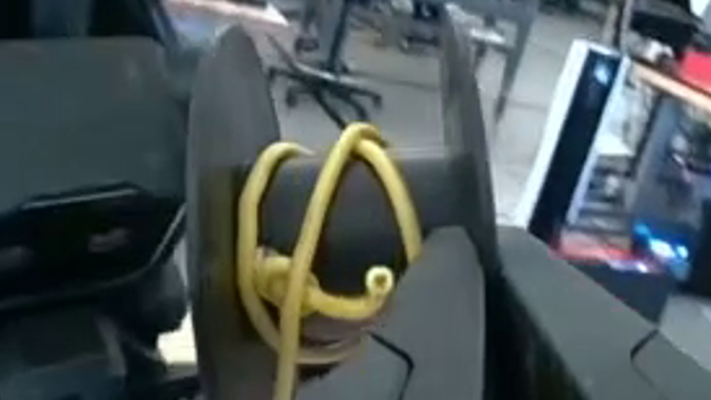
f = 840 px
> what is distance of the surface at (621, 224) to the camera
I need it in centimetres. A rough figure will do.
360 cm
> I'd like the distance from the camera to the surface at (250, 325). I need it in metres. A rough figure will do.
0.13 m
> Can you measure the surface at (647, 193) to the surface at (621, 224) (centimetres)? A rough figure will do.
18 cm
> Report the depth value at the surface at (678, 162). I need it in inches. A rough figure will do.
138 in
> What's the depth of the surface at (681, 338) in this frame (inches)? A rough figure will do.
120 in
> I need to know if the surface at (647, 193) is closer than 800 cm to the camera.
yes
